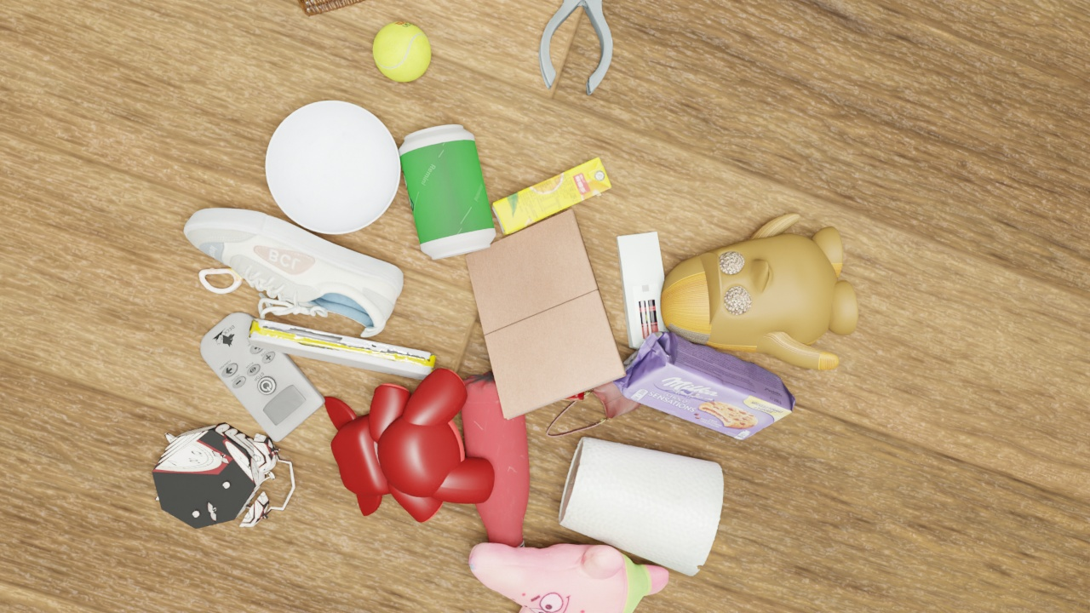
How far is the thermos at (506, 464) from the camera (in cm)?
91.9
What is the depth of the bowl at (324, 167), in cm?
88.5
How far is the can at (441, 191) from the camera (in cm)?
88.9
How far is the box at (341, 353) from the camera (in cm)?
89.1
